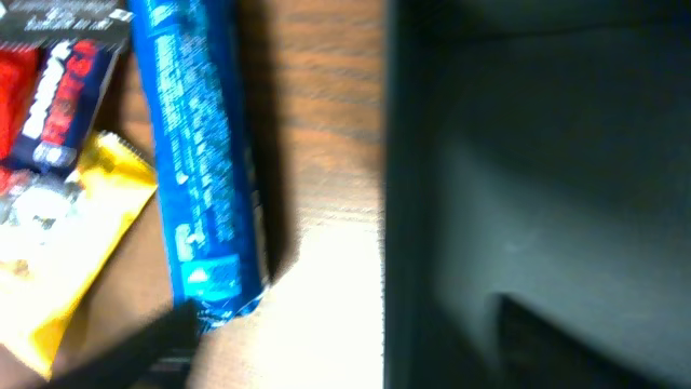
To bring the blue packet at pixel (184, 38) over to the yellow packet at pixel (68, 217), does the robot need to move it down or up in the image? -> down
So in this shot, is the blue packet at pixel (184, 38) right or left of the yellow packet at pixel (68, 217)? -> right
